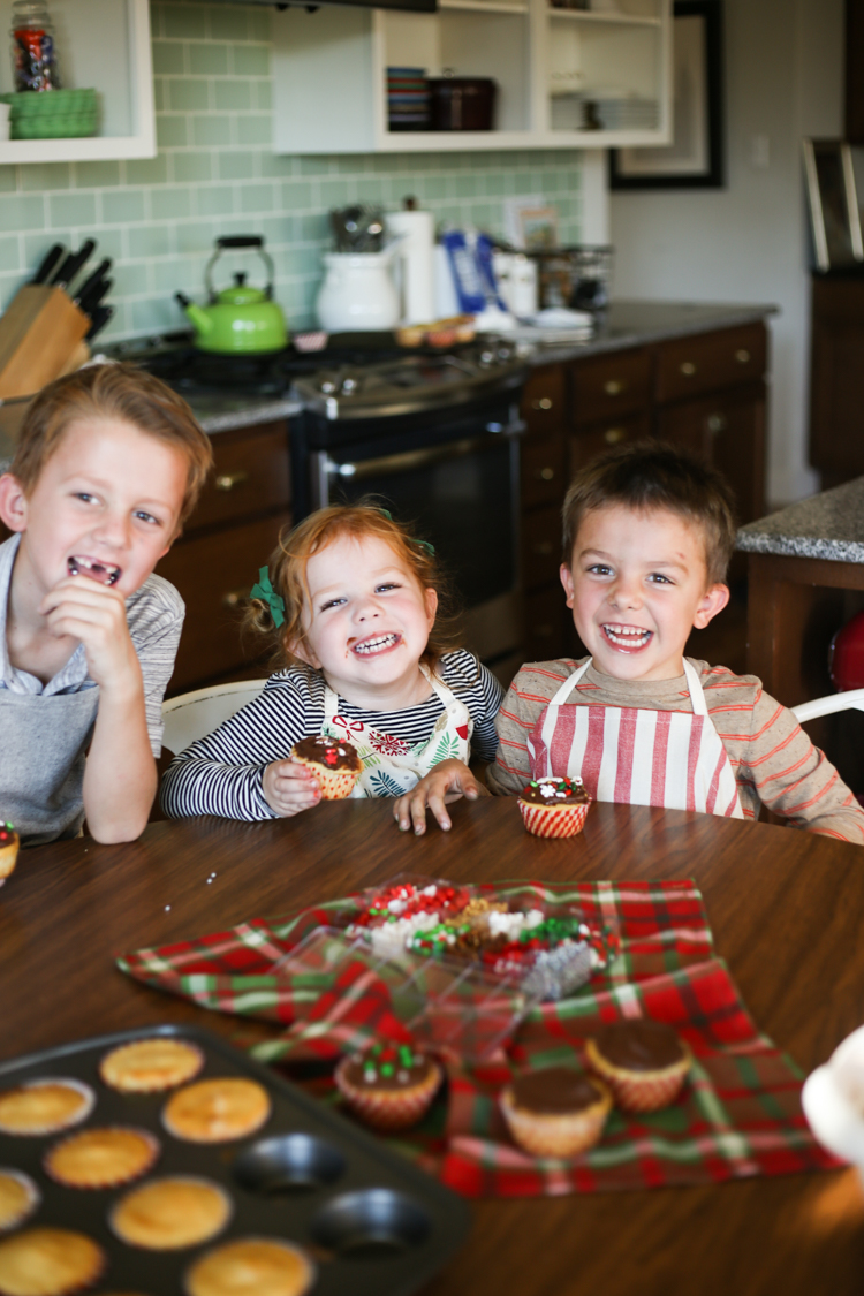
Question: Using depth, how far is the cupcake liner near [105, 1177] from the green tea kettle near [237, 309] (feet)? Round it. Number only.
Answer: 10

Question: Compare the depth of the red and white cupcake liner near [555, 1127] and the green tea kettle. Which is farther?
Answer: green tea kettle

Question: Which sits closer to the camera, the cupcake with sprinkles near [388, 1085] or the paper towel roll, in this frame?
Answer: cupcake with sprinkles

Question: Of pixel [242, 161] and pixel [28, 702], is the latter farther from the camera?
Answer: No

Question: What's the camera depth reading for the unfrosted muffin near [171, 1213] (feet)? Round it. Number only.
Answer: 4

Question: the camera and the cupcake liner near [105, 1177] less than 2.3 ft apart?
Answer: No

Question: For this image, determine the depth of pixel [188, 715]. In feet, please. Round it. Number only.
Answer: 8

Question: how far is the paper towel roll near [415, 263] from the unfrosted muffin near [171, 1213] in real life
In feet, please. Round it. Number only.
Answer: 13

